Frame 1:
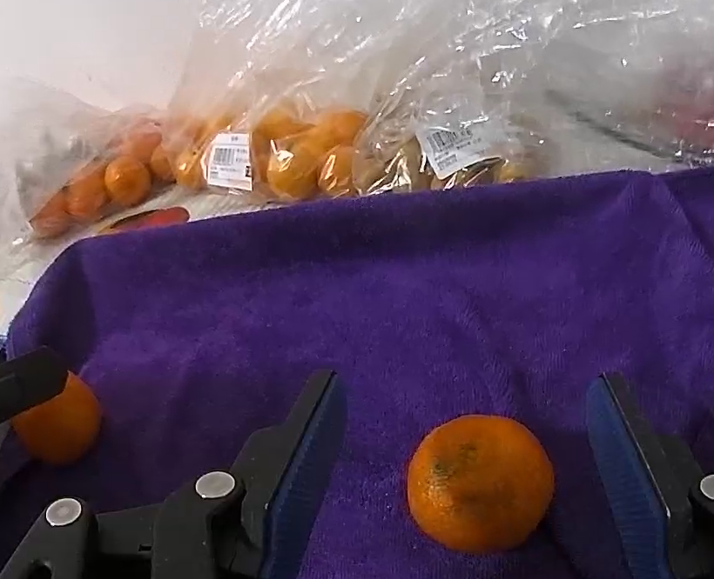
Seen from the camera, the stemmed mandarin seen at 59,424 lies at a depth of 198 millimeters.
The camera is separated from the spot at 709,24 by 173 millimeters.
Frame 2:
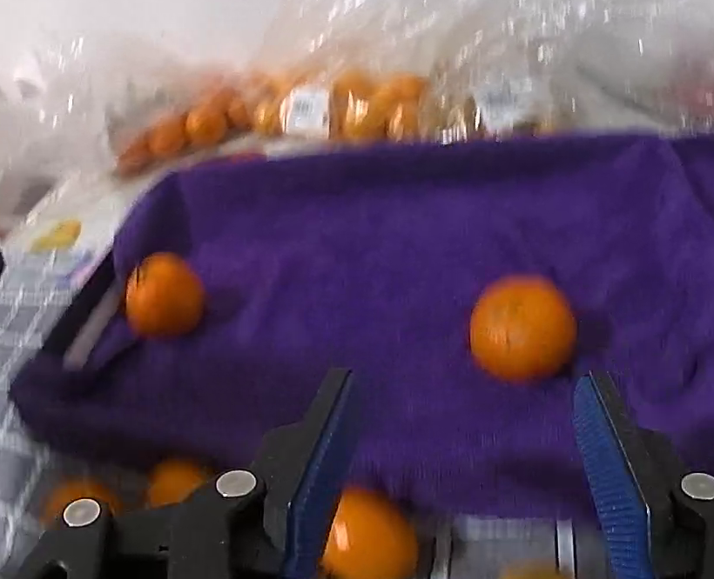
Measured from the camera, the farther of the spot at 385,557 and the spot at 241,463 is the spot at 241,463.
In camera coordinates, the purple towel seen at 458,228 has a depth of 289 millimeters.
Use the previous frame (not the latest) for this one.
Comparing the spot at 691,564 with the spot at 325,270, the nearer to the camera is the spot at 691,564.
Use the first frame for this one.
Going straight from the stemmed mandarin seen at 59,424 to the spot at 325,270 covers 147 millimeters.
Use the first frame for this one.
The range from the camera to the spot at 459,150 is 278 millimeters.
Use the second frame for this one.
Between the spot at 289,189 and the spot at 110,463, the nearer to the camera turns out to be the spot at 110,463.
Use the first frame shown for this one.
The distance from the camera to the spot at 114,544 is 73 millimeters.
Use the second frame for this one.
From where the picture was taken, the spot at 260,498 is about 77 millimeters away.
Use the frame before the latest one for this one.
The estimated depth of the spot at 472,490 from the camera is 132 millimeters.
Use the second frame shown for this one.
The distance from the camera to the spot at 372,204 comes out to 326 millimeters.
